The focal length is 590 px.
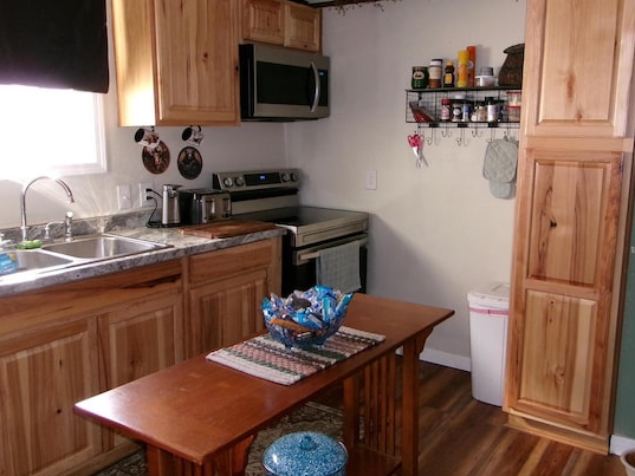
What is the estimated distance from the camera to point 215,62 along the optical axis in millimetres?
3072

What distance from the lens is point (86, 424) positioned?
2.43m

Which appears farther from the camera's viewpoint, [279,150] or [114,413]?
[279,150]

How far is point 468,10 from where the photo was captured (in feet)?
10.6

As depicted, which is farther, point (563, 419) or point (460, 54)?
point (460, 54)

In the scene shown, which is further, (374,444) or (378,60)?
(378,60)

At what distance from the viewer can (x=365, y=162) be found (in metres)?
3.76

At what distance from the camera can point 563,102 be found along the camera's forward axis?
2.49 m

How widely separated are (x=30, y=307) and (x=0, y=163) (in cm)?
85

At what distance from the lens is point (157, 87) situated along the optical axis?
2812 millimetres

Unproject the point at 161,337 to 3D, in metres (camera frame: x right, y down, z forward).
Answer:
(-0.70, 0.45, 2.67)

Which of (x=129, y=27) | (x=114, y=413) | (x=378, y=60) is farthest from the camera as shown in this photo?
(x=378, y=60)

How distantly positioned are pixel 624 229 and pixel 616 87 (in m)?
0.59

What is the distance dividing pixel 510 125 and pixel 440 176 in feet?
1.67

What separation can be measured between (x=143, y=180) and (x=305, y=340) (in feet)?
6.03

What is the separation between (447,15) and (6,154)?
2397mm

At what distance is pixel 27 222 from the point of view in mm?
2695

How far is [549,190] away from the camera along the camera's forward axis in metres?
2.59

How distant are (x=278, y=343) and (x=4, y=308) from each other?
3.26 ft

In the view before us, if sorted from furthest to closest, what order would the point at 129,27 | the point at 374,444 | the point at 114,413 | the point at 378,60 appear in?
1. the point at 378,60
2. the point at 129,27
3. the point at 374,444
4. the point at 114,413

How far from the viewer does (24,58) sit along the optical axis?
2.55m

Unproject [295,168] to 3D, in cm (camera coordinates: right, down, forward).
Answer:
(-16, -49, 410)

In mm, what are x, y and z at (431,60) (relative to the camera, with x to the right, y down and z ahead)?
(656, -1025, 3365)
